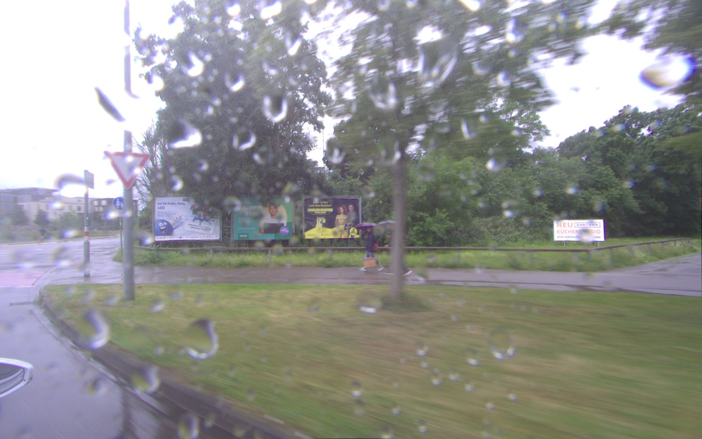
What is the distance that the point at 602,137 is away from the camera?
38.7m

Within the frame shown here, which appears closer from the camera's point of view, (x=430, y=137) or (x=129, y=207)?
(x=430, y=137)

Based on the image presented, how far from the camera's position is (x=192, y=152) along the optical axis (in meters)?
20.9

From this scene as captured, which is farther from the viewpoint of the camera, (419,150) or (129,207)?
(129,207)

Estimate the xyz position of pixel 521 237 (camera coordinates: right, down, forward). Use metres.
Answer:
(13.26, 0.83, 27.98)

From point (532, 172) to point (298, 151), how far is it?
83.4 feet

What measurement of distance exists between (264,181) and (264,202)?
1.16 m

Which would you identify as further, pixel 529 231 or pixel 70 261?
pixel 529 231

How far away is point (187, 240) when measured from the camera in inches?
836

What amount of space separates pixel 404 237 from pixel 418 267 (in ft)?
22.9

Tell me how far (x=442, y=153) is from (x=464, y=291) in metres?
3.24

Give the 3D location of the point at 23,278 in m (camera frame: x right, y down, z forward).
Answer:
(-10.82, 1.67, 11.83)

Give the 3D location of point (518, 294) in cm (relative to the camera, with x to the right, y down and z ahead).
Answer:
(384, 151, 826)

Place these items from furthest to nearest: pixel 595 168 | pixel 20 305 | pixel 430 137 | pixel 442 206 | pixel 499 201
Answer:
pixel 595 168, pixel 499 201, pixel 442 206, pixel 20 305, pixel 430 137

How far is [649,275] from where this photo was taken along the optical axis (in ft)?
37.5

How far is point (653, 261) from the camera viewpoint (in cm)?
1603

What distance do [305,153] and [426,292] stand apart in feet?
47.2

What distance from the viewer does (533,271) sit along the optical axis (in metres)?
12.4

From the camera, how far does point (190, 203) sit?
2126cm

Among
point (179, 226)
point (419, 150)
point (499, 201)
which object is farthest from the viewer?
point (499, 201)

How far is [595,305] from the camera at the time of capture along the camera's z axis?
732 cm

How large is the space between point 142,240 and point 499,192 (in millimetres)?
25099

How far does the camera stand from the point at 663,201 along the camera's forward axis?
43.8m
